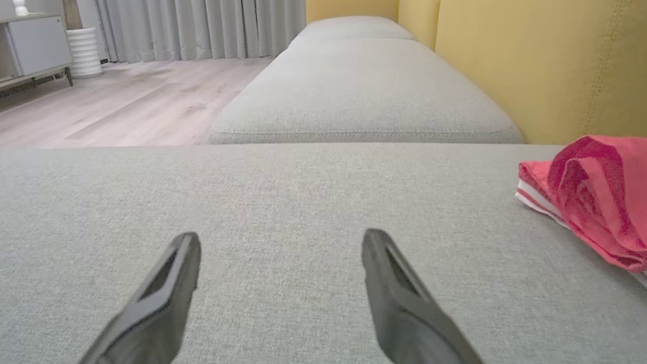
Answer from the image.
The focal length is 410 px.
Prompt: I wonder if the spot at pixel column 579, row 101 is further away from the camera than the spot at pixel column 331, row 263.
Response: Yes.

Prompt: what depth is the spot at pixel column 588, row 248 at
Response: 11.5 inches.

Prompt: For this image, determine the depth of the spot at pixel column 109, row 47.
Response: 145.6 inches.

Prompt: From where the camera stands, is the spot at pixel column 129, row 77 or the spot at pixel column 547, row 240 closer?
Response: The spot at pixel column 547, row 240.

Prompt: From where this photo was taken, how far away is the spot at pixel column 467, row 89?
Response: 33.3 inches.

